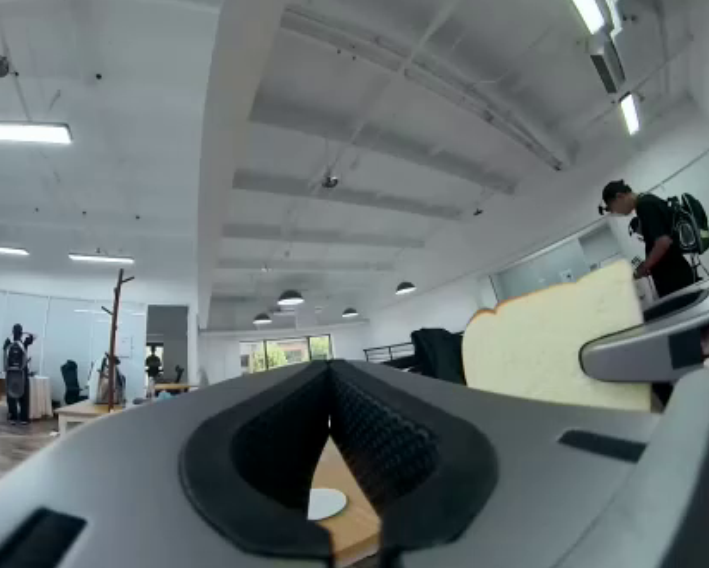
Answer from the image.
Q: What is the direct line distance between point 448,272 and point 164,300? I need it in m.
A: approximately 7.12 m
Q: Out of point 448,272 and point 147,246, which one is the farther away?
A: point 448,272
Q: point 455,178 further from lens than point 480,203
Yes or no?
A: no
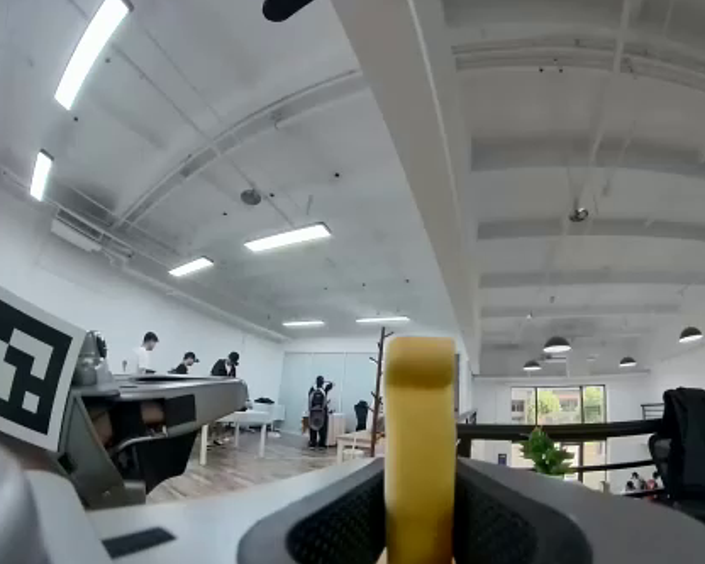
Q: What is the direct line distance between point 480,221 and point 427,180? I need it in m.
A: approximately 2.91 m
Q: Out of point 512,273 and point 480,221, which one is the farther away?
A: point 512,273
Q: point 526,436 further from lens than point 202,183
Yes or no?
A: no
